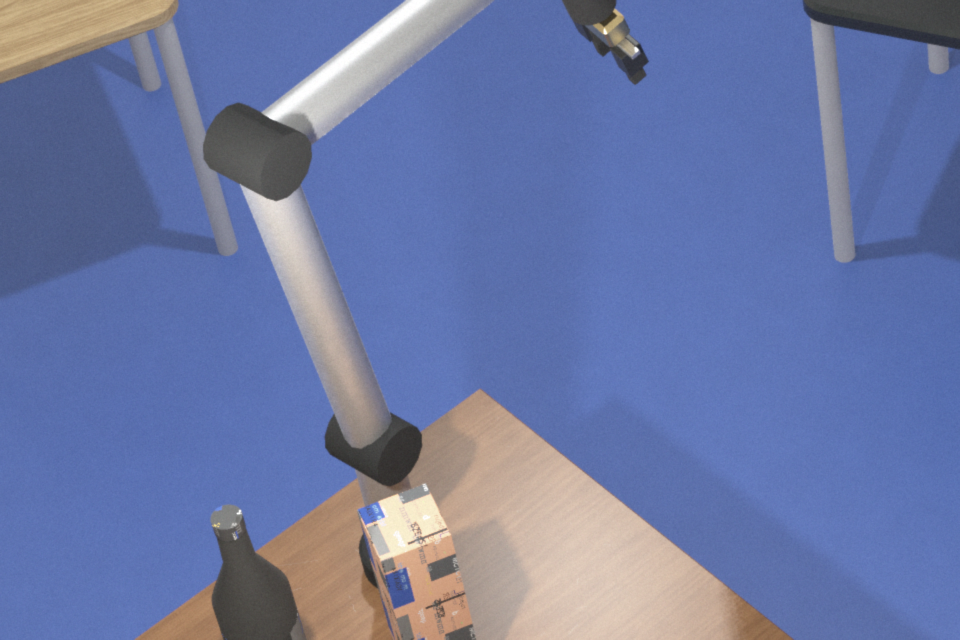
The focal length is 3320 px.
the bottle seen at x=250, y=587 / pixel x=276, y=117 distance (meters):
0.47
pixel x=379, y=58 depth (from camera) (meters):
2.96
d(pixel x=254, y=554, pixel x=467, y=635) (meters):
0.25
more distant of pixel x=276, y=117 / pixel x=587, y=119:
pixel x=587, y=119
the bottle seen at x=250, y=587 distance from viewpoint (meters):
3.10
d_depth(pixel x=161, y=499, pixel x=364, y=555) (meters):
0.96
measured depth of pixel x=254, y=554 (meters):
3.10
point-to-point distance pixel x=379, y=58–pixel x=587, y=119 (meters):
1.73
